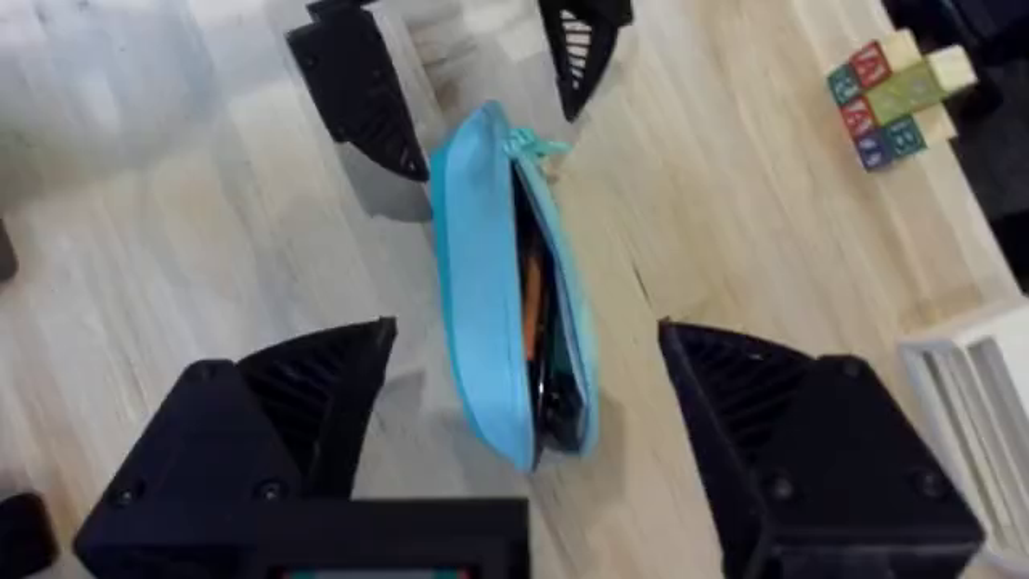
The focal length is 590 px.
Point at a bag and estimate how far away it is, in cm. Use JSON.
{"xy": [481, 275], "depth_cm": 34.5}
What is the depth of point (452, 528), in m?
0.096
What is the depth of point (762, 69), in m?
0.490
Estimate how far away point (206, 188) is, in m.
0.395
